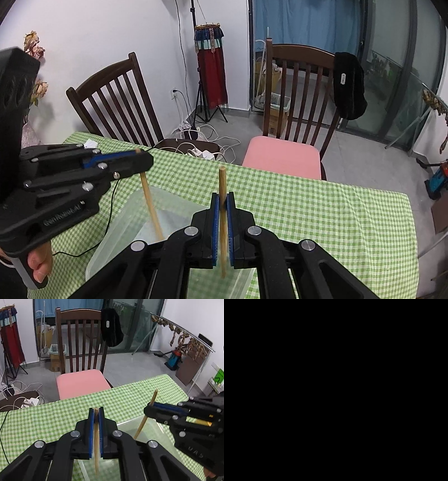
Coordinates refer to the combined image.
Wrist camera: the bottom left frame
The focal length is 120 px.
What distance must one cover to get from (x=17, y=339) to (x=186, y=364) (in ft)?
8.79

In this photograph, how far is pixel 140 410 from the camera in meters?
0.43

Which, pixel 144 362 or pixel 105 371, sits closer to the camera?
pixel 105 371

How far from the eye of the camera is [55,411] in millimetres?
345

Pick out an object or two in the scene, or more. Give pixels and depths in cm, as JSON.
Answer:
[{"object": "checked tablecloth", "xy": [30, 425], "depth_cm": 28.4}]

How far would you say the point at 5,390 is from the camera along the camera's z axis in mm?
901

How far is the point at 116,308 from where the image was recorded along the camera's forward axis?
1.54 meters

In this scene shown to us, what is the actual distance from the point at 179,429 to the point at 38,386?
151.9 centimetres

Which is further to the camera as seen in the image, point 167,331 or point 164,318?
point 167,331

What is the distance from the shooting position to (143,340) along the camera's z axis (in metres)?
2.11

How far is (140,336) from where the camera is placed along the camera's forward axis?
7.183ft

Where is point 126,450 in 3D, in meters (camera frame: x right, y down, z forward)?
(0.011, 0.041, 0.071)

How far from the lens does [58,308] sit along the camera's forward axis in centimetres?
52.3

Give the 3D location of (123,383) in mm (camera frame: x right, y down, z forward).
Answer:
(166, -96, 1633)

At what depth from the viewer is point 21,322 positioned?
2.849 ft

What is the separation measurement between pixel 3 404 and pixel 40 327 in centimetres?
159.7

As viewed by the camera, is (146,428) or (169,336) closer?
(146,428)

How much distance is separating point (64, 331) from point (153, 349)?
207.4 cm
